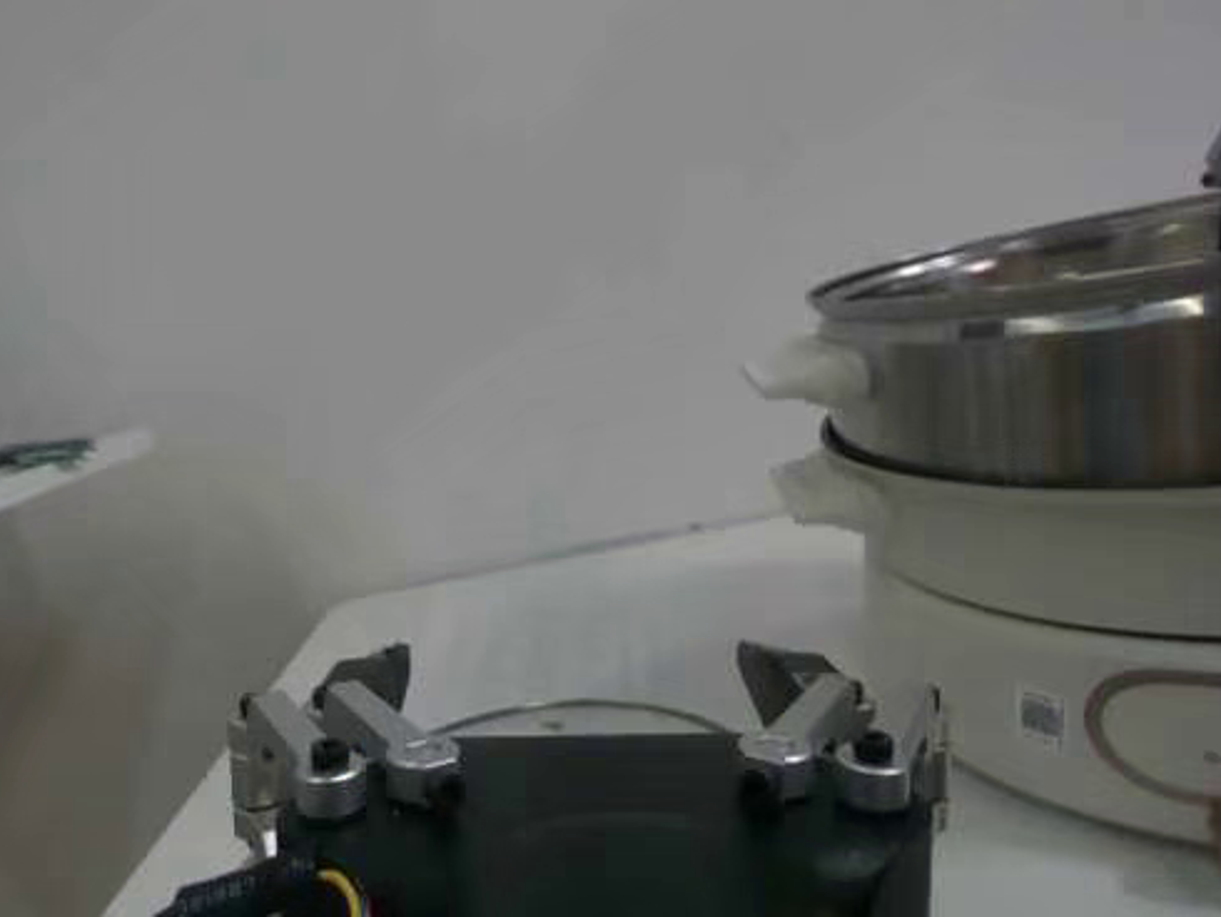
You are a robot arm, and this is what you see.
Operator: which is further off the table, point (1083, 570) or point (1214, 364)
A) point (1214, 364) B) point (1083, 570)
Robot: A
